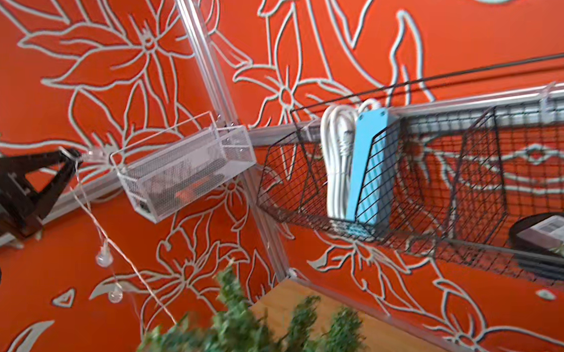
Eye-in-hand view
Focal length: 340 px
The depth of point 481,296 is 53cm.
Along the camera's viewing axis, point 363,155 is 47cm out.
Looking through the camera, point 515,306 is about 50cm away.
